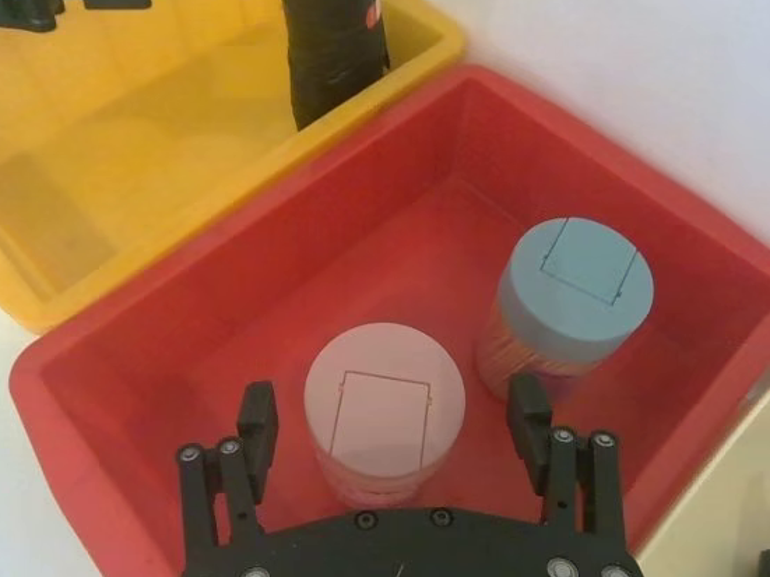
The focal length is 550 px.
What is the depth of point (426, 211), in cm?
30.2
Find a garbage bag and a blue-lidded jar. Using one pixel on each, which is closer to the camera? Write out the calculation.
Garbage bag: pixel (329, 27), depth ≈ 23.8 cm
Blue-lidded jar: pixel (576, 285), depth ≈ 18.6 cm
Depths: 18.6 < 23.8
Closer: blue-lidded jar
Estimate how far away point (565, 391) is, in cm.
23.2
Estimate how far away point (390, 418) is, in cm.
16.3
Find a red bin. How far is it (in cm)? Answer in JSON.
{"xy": [173, 333], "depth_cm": 22.8}
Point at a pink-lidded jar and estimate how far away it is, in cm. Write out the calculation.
Location: (382, 405)
Edge pixels: (355, 327), (417, 483)
Span in the image = sqrt((417 - 355)^2 + (483 - 327)^2) = 168 px
Physical span ≈ 5.2 cm
Distance from the camera = focal length * physical span / span in the image = 550 * 5.2 / 168 = 17.0 cm
